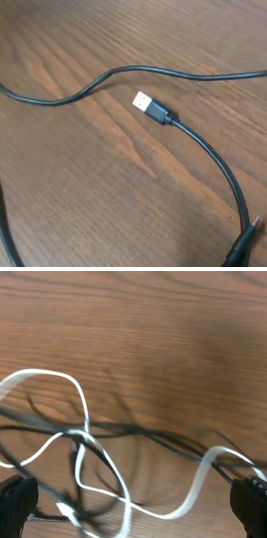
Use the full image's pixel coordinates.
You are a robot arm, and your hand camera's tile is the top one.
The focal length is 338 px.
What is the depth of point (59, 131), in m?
0.28
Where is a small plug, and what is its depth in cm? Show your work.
Position in the image: (153, 109)
Endpoints: (135, 97), (172, 121)
Size in pixels = sqrt((172 - 135)**2 + (121 - 97)**2) = 44 px
Actual size ~ 3.6 cm
Depth = focal length * actual size / size in pixels = 338 * 3.6 / 44 = 27.7 cm
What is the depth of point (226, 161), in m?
0.25
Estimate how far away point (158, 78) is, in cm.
30.1
